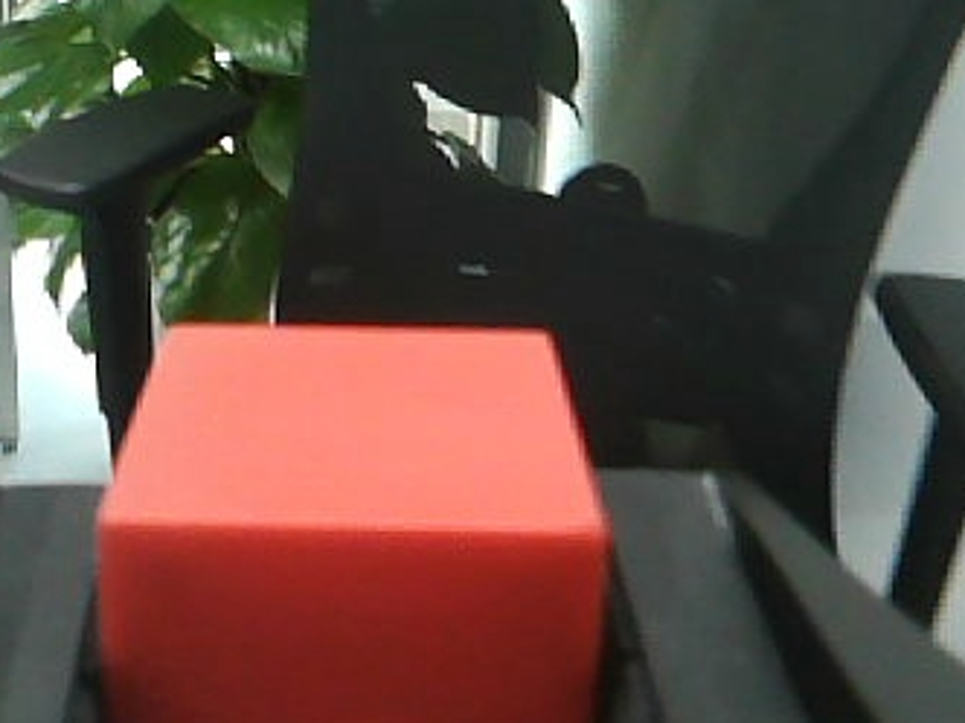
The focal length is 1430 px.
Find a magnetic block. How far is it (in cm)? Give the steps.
Location: (350, 622)
Edge pixels: (100, 625), (606, 625)
Size in the image = 606 − 100 = 506 px
Real size ≈ 3.0 cm
Distance from the camera = focal length × real size ÷ size in the image = 1430 × 3.0 ÷ 506 = 8.5 cm
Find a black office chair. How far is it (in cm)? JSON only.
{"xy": [655, 85], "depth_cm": 103.9}
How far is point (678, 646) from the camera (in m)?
0.082
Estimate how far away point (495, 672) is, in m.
0.086
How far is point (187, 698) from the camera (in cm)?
8.6
